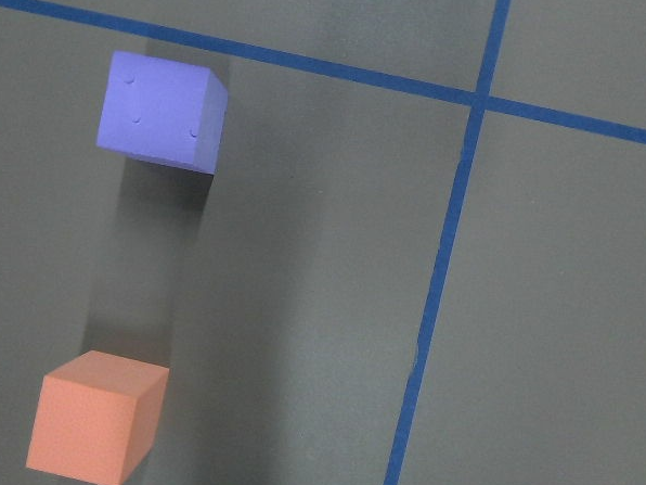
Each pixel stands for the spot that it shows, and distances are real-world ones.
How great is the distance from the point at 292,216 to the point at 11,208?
210 millimetres

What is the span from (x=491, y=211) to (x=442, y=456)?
0.19 metres

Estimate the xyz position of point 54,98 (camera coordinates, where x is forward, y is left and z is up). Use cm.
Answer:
(36.6, 19.9, 10.7)

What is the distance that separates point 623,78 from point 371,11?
0.628ft

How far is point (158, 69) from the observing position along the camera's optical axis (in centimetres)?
30.6

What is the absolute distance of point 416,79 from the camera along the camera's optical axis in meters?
0.37

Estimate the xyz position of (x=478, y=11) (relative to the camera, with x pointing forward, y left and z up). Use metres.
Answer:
(0.365, -0.114, 0.169)

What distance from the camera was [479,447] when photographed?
0.38 meters

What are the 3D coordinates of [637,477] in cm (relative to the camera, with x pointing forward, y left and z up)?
(37.8, -23.6, -17.6)

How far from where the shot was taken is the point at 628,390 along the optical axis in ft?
1.23

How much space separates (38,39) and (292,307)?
27.3cm

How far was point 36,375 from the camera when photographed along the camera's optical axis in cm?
37.3

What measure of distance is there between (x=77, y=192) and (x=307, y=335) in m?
0.20

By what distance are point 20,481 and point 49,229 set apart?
0.19 meters

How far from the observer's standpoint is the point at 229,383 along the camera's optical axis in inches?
14.72

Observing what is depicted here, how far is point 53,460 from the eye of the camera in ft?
1.01

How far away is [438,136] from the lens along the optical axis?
0.37m

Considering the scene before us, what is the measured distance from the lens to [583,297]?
1.223 feet
